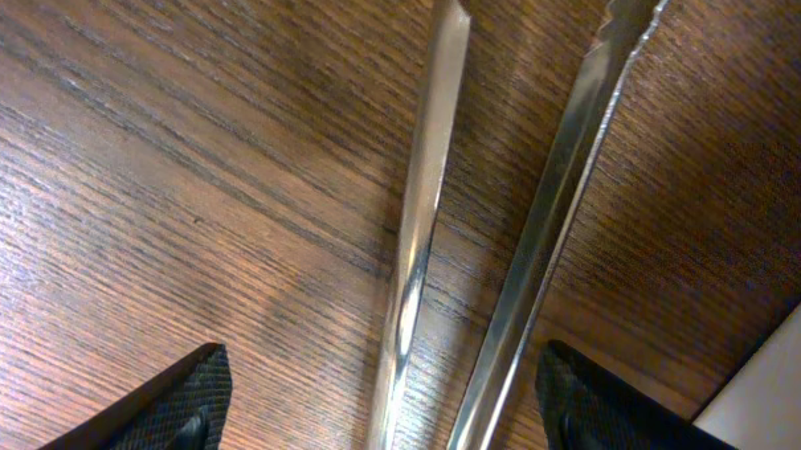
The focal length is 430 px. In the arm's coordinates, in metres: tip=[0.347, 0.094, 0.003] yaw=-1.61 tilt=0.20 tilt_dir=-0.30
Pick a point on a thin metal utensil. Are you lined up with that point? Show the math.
Thin metal utensil: at (452, 20)
Where the gripper would land: (380, 331)
Error right in the picture: about 0.015 m
Error up in the picture: about 0.074 m
Picture right, in the arm's axes = (cos(yaw), sin(yaw)) = (cos(-1.61), sin(-1.61)) = (-0.039, -0.999)
Picture up, in the arm's axes = (-sin(yaw), cos(yaw)) = (0.999, -0.039)
Move = error right * picture right + error up * picture up = 0.015 * (-0.039, -0.999) + 0.074 * (0.999, -0.039) = (0.073, -0.018) m
Target = tip + move = (0.347, 0.094) + (0.073, -0.018) = (0.420, 0.076) m
Distance to move = sqrt(0.073^2 + (-0.018)^2) = 0.075 m
Lined up (within 0.02 m)? 0.075 >= 0.02, so no
